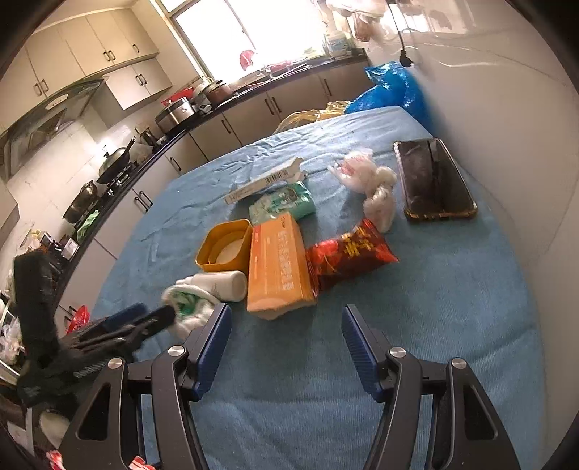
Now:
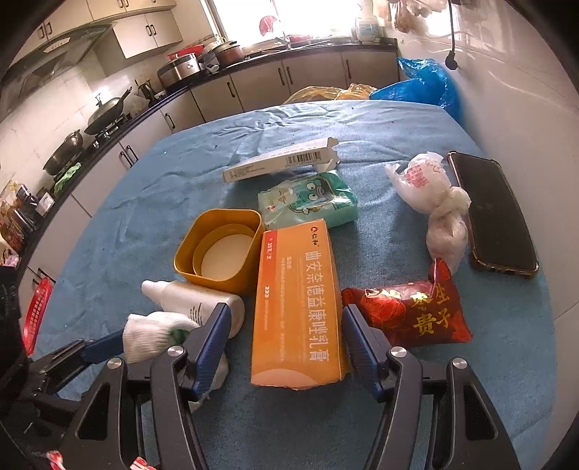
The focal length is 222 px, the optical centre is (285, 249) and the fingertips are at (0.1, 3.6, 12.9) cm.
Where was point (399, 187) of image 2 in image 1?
[341, 179]
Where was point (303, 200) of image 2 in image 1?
[276, 205]
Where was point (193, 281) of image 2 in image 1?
[210, 270]
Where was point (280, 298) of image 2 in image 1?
[263, 260]
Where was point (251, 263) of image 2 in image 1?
[246, 248]
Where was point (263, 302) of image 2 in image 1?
[253, 264]
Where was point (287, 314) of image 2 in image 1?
[268, 268]
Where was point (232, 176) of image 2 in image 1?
[231, 198]
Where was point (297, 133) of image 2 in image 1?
[278, 159]
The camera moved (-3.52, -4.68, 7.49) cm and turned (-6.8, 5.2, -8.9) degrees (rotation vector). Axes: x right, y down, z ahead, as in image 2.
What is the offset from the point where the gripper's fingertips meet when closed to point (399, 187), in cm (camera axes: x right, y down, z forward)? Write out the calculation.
In image 1: (341, 179)
Lens distortion: too large to triangulate
Depth: about 15.4 cm
Right of the camera: about 9.0 cm
Down from the camera: about -4.9 cm
From the fingertips = (right, down, depth) - fingertips = (9.0, -4.9, 15.4) - (0.1, 3.6, 12.9) = (8.9, -8.5, 2.5) cm
Between the fingers? no
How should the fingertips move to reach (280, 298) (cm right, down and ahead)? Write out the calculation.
In image 1: (263, 260)
Lens distortion: small
Without the rotation = (263, 260) rotated by (6.8, -5.2, 8.9) degrees = (243, 228)
Parallax in y = 228 - 298 = -70 px
Pixels from centre = 228 - 249 = -21 px
Depth = (focal length * move down - pixels from centre * move ahead) / parallax = (222 * (-4.68) - (-21) * 7.49) / (-70) = (-1038.96 - (-157.29)) / (-70) = -881.67 / (-70) = 12.6 cm
Right of the camera = (x - centre x) * depth / focal length = (280 - 285) * 12.6 / 222 = -0.3 cm
Down from the camera = (y - centre y) * depth / focal length = (298 - 249) * 12.6 / 222 = 2.8 cm
From the fingertips = (right, down, depth) - fingertips = (-0.3, 2.8, 12.6) - (0.1, 3.6, 12.9) = (-0.4, -0.8, -0.3) cm
Between the fingers? yes
